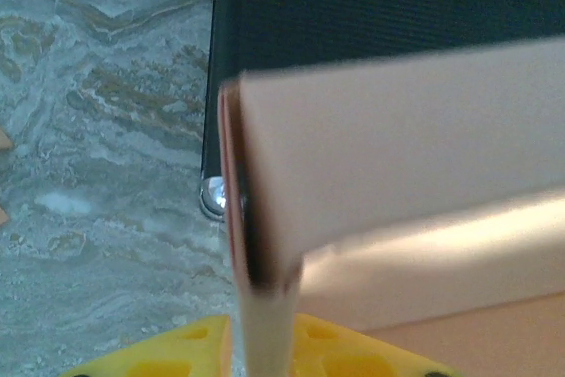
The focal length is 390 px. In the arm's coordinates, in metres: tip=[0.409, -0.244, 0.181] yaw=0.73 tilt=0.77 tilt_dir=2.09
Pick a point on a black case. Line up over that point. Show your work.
Black case: at (292, 7)
Going straight down, the gripper lands at: (205, 320)
Gap right in the picture ≈ 0.041 m
Gap up in the picture ≈ 0.179 m
Picture right, in the arm's axes = (cos(yaw), sin(yaw)) = (cos(0.73), sin(0.73)) = (0.745, 0.667)
Picture up, in the arm's axes = (-sin(yaw), cos(yaw)) = (-0.667, 0.745)
Move = gap right × picture right + gap up × picture up = 0.041 × (0.745, 0.667) + 0.179 × (-0.667, 0.745) = (-0.089, 0.161) m
Goal = tip + move = (0.409, -0.244) + (-0.089, 0.161) = (0.320, -0.083) m
Distance to move = √((-0.089)² + 0.161²) = 0.184 m
Lined up before the move (within 0.02 m)? 0.184 ≥ 0.02, so no
